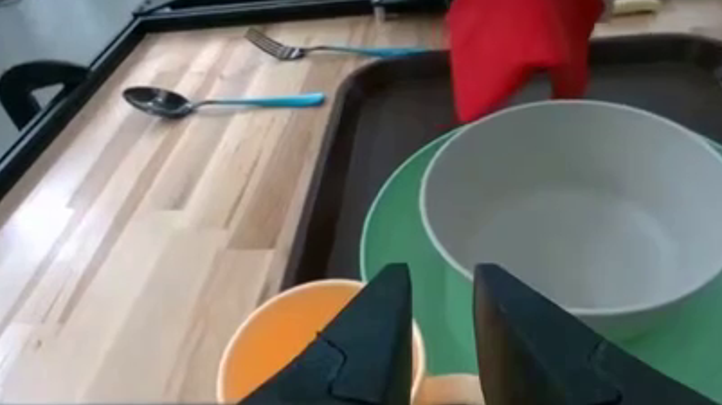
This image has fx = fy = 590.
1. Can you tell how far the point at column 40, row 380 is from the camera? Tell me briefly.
The point at column 40, row 380 lies at roughly 37.3 cm from the camera.
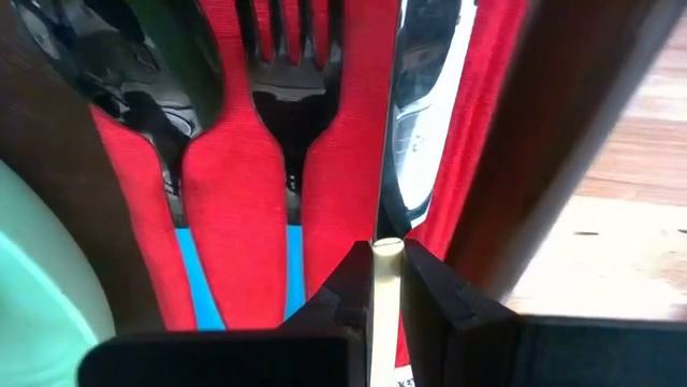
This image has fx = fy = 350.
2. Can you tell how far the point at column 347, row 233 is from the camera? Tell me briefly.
The point at column 347, row 233 lies at roughly 12.8 cm from the camera.
